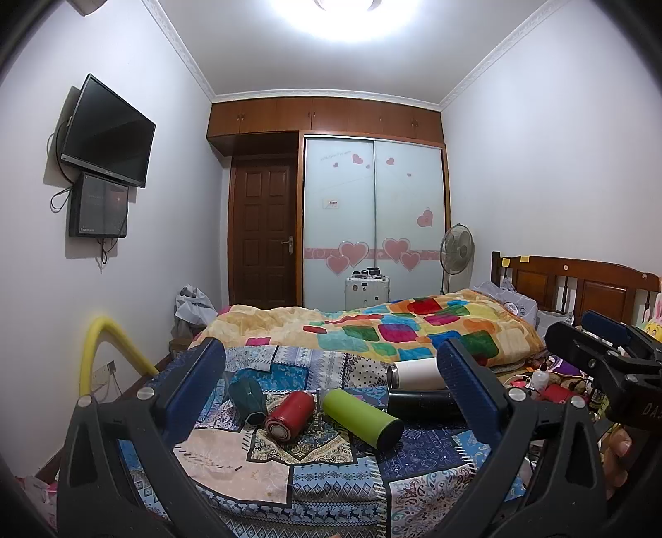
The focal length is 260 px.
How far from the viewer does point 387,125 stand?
7.643ft

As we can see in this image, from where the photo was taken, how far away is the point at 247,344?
84.4 centimetres

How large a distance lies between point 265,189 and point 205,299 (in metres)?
1.615

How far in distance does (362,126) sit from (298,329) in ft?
7.231

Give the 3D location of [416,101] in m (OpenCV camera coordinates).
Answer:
(0.946, -1.834, 2.275)

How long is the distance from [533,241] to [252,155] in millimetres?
3080

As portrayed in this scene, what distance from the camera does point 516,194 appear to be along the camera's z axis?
141.6cm

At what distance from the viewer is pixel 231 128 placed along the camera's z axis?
221.8 cm

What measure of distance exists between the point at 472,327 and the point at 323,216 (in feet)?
5.710

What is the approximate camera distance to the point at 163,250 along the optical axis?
1601 millimetres

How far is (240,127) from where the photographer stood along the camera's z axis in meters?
2.226

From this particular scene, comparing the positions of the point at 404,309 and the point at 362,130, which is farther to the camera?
the point at 362,130

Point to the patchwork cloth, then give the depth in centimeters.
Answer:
(331, 476), 27.6 centimeters

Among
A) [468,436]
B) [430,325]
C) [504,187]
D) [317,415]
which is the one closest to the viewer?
[468,436]

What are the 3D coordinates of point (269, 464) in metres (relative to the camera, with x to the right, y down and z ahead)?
(-0.096, 0.307, 0.298)

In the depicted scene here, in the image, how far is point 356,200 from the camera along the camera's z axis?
2407 mm

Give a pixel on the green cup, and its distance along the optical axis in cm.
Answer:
(362, 418), 37.4 cm

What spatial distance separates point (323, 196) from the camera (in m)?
2.390

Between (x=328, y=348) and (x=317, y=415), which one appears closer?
(x=317, y=415)
